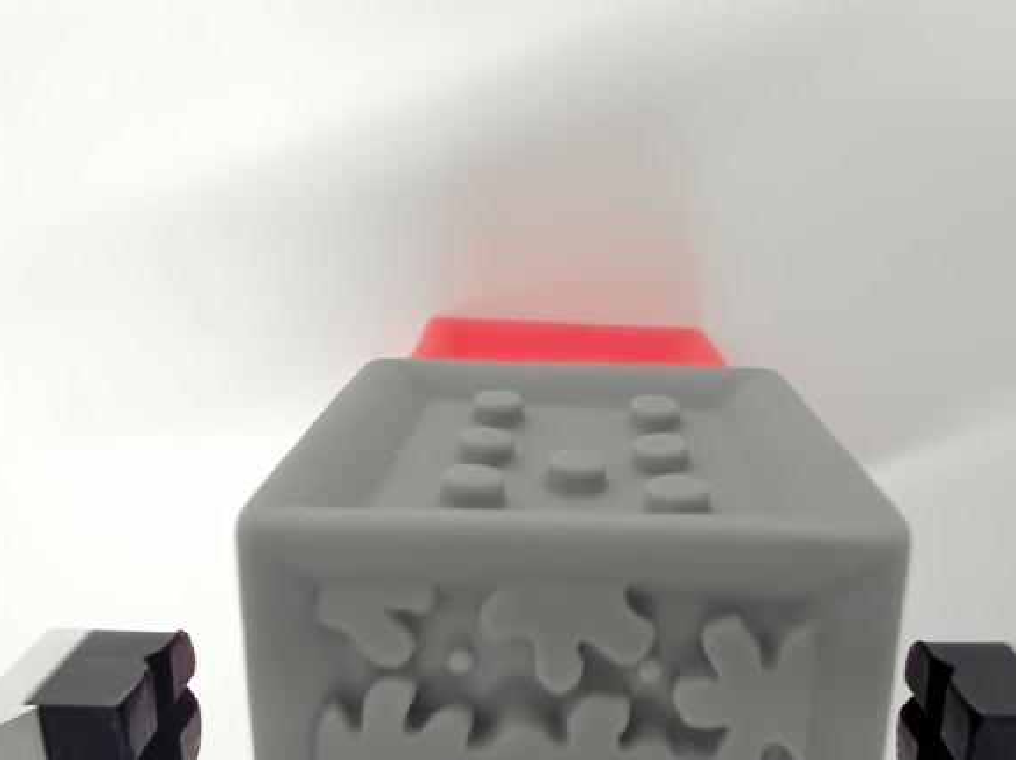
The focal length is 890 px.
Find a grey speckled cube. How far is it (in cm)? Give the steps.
Position in the image: (566, 606)
Edges: (243, 602), (900, 602)
Size in the image = 900 - 243 = 657 px
Actual size ≈ 5.4 cm
Distance = focal length · actual size / size in the image = 890 · 5.4 / 657 = 7.3 cm
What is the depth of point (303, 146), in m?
0.16
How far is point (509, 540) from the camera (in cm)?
7.3
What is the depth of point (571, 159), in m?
0.16
